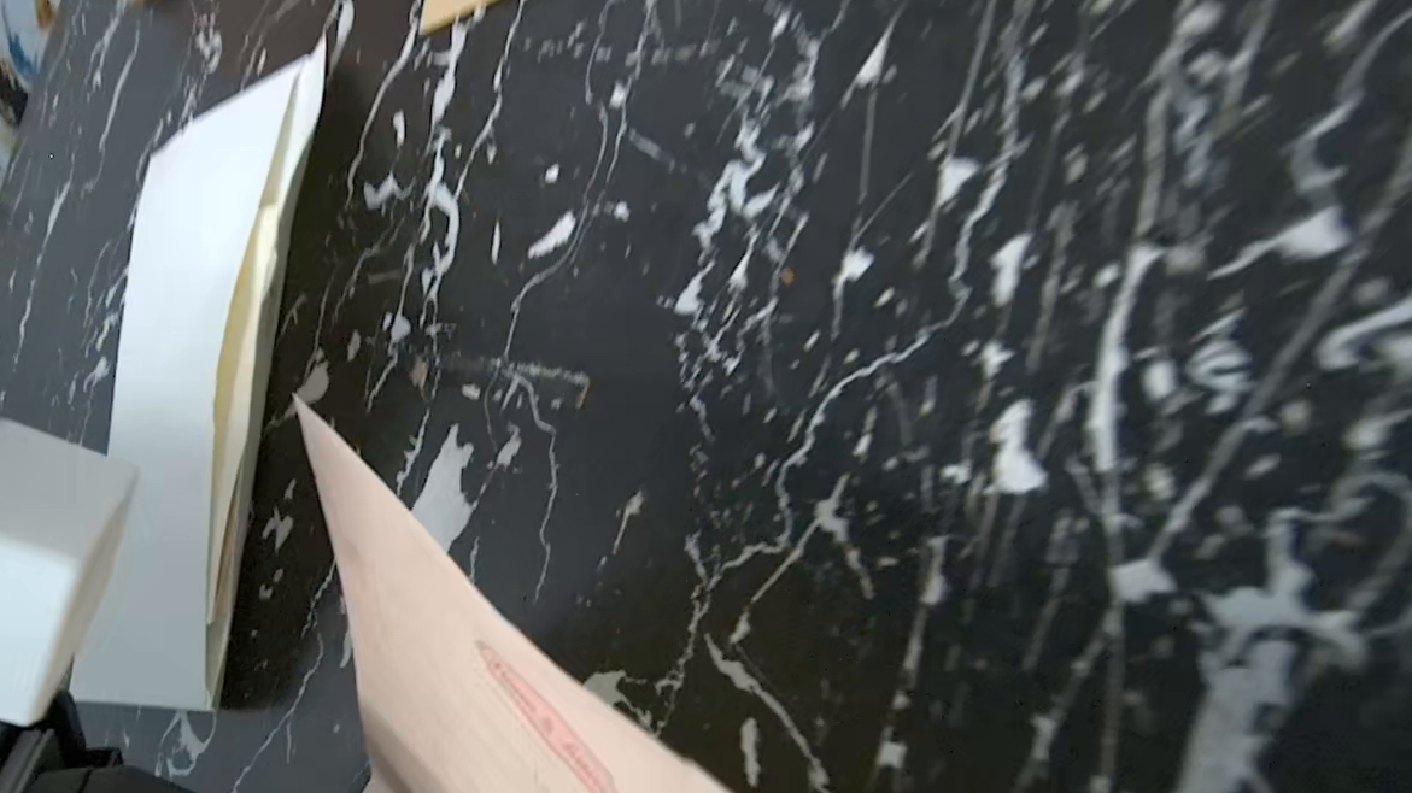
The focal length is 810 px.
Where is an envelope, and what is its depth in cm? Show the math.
Pixel: (220, 178)
Edges: (134, 702), (239, 94)
Span in the image = sqrt((239 - 134)^2 + (702 - 94)^2) = 617 px
Physical span: about 21.3 cm
Distance = focal length * physical span / span in the image = 810 * 21.3 / 617 = 28.0 cm
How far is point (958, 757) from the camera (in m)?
0.130
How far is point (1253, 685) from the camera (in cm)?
11.1
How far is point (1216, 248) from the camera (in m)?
0.122
